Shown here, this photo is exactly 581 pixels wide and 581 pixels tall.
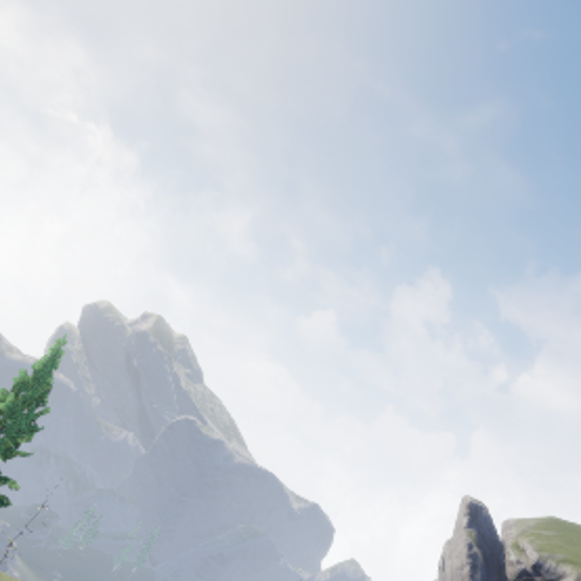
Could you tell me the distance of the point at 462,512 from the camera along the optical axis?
253ft

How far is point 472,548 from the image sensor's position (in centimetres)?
7076

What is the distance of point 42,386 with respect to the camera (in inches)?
1417

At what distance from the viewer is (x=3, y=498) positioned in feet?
113

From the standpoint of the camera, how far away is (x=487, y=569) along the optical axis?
70.8 metres
